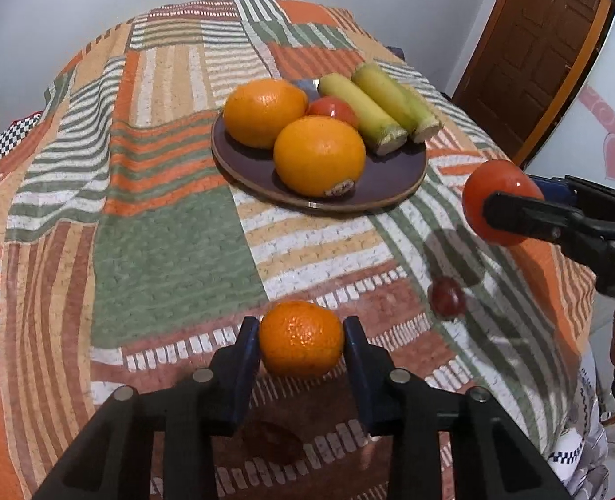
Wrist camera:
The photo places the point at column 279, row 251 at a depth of 16 centimetres.
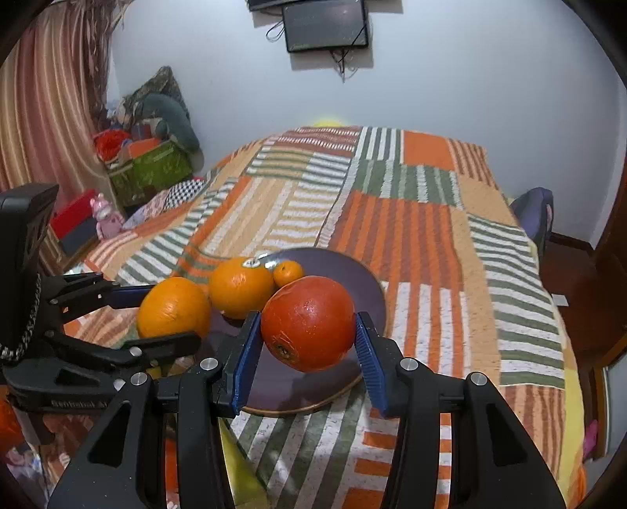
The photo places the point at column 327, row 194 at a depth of 40 centimetres.
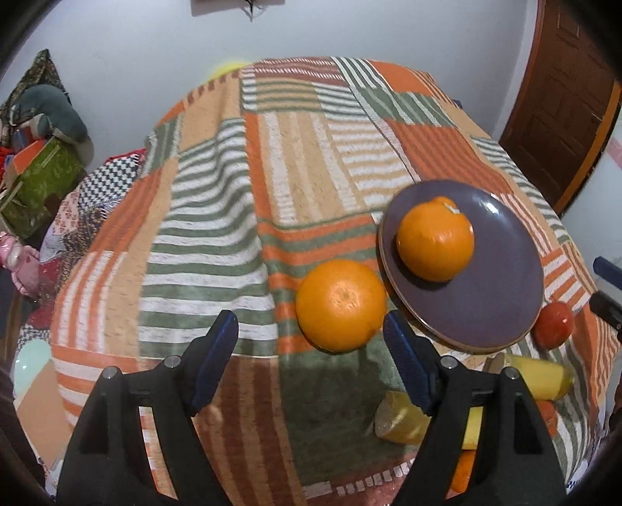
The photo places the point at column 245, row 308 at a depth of 18 centimetres.
